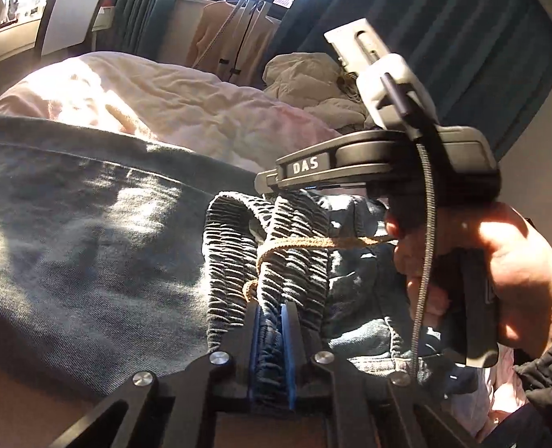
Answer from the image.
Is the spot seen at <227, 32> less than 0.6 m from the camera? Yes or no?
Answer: No
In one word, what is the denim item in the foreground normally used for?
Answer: Clothing
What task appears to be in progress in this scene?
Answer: A person is using a hand-held gripper to handle a denim garment on a bed.
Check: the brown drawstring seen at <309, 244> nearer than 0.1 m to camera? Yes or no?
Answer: No
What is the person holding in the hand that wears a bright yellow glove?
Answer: The hand is bare; it holds a black device.
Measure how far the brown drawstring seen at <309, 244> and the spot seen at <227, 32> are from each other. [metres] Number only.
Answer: 1.251
